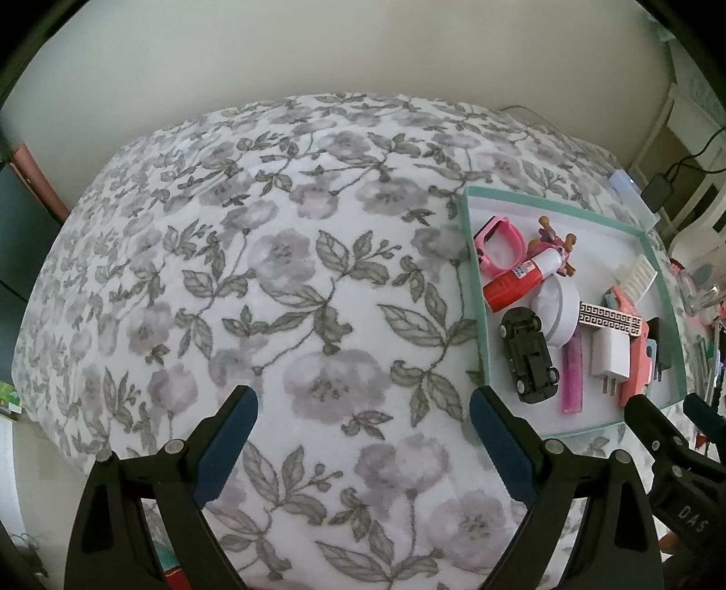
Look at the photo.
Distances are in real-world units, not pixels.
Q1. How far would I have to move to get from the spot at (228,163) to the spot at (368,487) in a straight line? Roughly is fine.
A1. 17 inches

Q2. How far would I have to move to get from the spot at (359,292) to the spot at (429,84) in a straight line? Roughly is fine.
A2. 18 inches

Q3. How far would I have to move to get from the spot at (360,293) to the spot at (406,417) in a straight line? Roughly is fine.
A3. 4 inches

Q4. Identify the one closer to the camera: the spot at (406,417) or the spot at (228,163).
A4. the spot at (406,417)

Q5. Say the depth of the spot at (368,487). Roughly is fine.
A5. 7 inches

